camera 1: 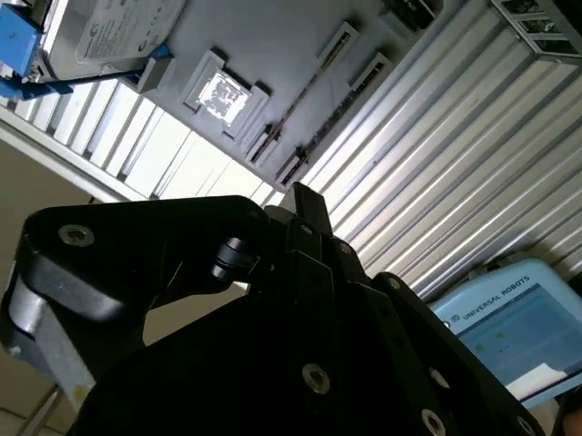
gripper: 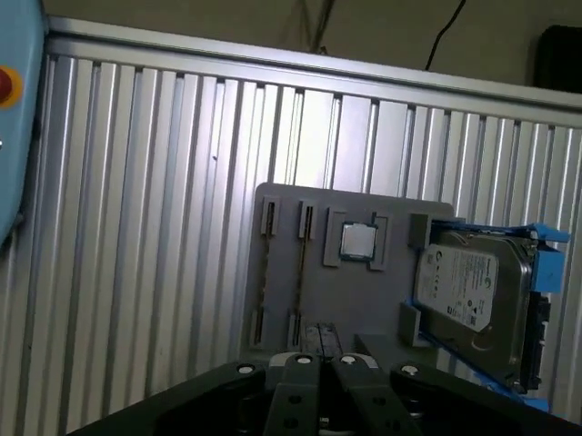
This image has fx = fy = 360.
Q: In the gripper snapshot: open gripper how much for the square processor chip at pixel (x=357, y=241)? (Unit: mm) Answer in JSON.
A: {"answer_mm": 33}
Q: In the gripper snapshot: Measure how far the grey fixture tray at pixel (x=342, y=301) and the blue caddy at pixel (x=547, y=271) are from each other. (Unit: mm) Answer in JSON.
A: {"answer_mm": 186}
